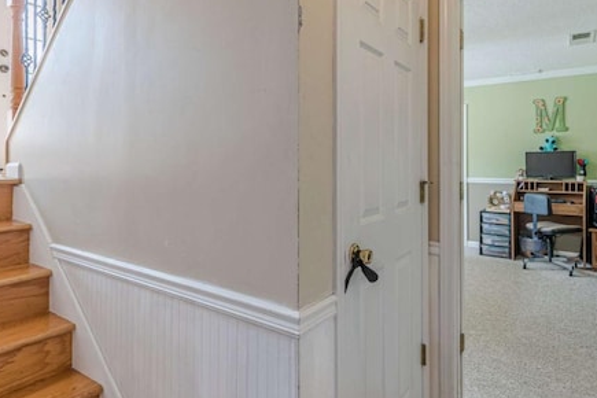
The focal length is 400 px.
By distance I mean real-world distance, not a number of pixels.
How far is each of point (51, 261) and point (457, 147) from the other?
188 centimetres

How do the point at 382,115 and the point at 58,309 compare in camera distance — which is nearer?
the point at 382,115

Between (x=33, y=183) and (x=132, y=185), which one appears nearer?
(x=132, y=185)

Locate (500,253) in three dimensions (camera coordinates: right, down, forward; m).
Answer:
(2.67, 0.70, 5.31)

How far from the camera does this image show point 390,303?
154 centimetres

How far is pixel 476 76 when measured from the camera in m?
5.46

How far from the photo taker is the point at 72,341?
173cm

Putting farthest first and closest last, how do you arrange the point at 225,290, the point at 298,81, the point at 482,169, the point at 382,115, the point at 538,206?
1. the point at 482,169
2. the point at 538,206
3. the point at 382,115
4. the point at 225,290
5. the point at 298,81

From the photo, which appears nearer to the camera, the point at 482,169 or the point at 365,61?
the point at 365,61

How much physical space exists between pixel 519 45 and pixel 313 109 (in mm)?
4051

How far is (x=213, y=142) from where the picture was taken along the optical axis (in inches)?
45.1

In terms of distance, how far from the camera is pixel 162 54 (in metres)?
1.27

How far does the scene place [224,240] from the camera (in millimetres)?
1158

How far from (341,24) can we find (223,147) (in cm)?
49

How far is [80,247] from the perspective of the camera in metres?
1.69

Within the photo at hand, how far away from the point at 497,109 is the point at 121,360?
5739 mm

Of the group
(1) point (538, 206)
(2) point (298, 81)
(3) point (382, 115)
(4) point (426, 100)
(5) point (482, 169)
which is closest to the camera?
(2) point (298, 81)

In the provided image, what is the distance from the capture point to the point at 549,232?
463 cm

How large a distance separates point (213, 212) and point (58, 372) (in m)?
1.10

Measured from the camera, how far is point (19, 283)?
68.6 inches

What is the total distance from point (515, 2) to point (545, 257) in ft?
11.3

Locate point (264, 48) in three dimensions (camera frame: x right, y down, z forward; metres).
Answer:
(-0.09, -0.39, 1.01)

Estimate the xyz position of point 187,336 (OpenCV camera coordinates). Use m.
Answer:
(-0.34, 0.42, 1.28)
